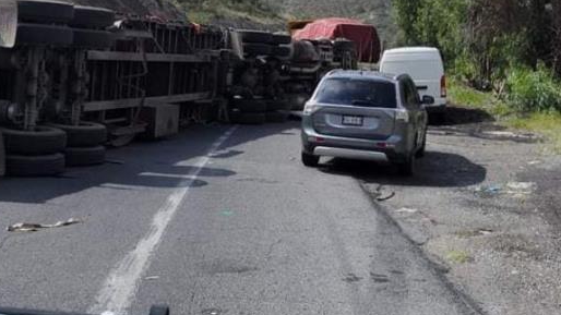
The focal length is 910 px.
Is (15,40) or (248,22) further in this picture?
(248,22)

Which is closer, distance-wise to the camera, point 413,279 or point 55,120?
point 413,279

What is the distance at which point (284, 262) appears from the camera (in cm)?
783

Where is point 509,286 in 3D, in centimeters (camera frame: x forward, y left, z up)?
(759, -186, -105)

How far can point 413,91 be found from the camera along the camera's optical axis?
54.1ft

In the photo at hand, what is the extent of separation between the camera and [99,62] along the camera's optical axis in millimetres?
15405

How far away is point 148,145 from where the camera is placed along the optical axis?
55.7 ft

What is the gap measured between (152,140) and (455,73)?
69.3 ft

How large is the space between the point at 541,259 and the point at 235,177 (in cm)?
541

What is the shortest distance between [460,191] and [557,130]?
9210mm

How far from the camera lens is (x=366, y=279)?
292 inches

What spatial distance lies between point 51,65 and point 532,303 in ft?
27.5

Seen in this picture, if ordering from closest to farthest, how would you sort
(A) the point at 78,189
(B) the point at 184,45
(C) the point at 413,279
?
(C) the point at 413,279
(A) the point at 78,189
(B) the point at 184,45

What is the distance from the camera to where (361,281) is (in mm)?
7319

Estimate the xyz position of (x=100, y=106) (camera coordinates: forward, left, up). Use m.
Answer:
(15.20, 3.02, 0.86)

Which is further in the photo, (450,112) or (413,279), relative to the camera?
(450,112)

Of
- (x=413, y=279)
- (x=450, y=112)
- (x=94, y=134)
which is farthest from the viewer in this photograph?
(x=450, y=112)

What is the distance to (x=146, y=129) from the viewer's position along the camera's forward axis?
17.6 metres

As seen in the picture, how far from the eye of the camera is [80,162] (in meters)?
13.2

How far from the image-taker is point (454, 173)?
1528 cm

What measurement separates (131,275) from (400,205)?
5.60 metres

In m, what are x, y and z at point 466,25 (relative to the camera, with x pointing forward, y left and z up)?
(28.73, -5.80, 4.13)

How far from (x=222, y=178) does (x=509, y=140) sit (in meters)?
9.97
